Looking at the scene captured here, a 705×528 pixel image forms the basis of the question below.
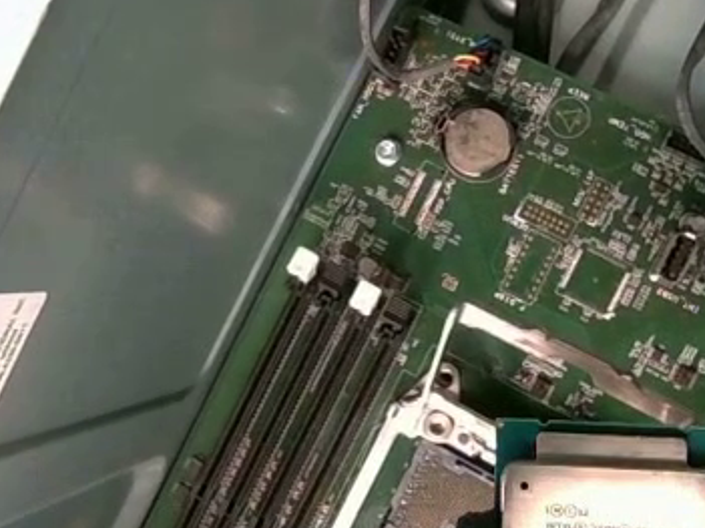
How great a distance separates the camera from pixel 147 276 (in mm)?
184

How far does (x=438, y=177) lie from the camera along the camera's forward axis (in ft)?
0.773

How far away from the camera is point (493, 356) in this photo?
9.07 inches

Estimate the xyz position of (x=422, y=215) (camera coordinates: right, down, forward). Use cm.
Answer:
(2.1, -1.4, 23.7)

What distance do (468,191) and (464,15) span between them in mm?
61

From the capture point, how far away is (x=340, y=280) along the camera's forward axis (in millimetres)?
235

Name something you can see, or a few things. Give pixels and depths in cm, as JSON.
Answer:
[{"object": "cpu cover", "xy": [575, 362], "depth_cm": 22.5}]

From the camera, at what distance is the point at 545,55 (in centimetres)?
24.0

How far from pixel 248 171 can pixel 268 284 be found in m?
0.051

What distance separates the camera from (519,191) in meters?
0.230

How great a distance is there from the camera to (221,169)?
19.0cm

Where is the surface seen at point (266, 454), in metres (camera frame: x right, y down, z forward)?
(-0.026, 0.058, 0.247)

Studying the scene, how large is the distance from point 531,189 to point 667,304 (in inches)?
2.01

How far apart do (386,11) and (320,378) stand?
11.0 centimetres

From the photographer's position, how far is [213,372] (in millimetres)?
249

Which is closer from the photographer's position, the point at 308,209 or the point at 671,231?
the point at 671,231

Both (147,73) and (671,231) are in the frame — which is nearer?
(147,73)

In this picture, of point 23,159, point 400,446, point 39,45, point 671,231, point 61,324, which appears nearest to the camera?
point 39,45
